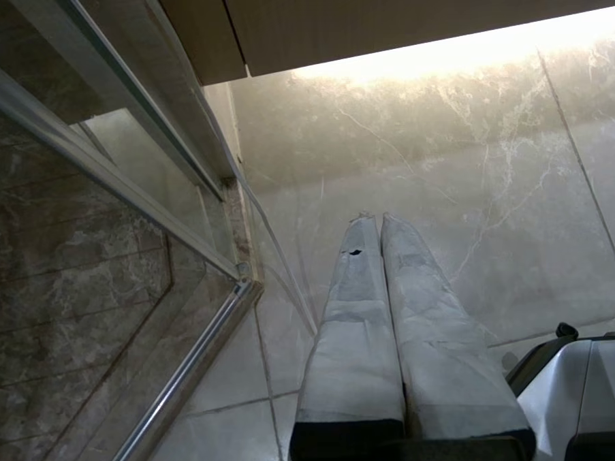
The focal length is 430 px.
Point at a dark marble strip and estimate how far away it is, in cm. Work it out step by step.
Position in the image: (125, 281)
Endpoints: (29, 278), (39, 324)
Size in the image = √((39 - 29)² + (324 - 278)²) = 47 px
Actual size ≈ 7.3 cm
Distance from the camera = focal length × actual size / size in the image = 430 × 7.3 / 47 = 66.8 cm
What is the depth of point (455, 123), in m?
0.74
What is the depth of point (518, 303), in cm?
66.4
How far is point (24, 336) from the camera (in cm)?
62.6
